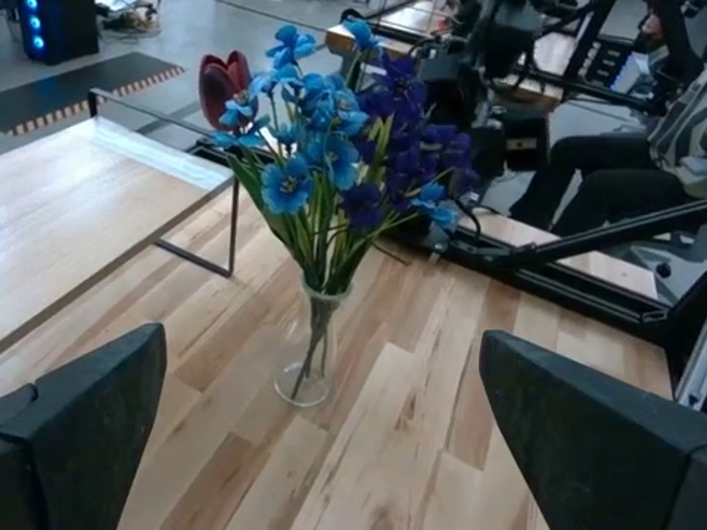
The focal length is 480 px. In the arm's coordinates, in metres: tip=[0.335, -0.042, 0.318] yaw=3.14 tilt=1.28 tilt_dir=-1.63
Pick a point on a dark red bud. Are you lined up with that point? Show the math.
Dark red bud: pixel (224, 86)
Spot straight below the gripper: below the picture
Error right in the picture ≈ -0.046 m
Error up in the picture ≈ 0.224 m
Picture right, in the arm's axes = (cos(yaw), sin(yaw)) = (cos(3.14), sin(3.14)) = (-1.000, 0.002)
Picture up, in the arm's axes = (-sin(yaw), cos(yaw)) = (-0.002, -1.000)
Move = error right * picture right + error up * picture up = -0.046 * (-1.000, 0.002) + 0.224 * (-0.002, -1.000) = (0.046, -0.224) m
Goal = tip + move = (0.335, -0.042) + (0.046, -0.224) = (0.381, -0.266) m
Distance to move = sqrt(0.046^2 + (-0.224)^2) = 0.229 m
Lined up (within 0.02 m)? 0.229 >= 0.02, so no
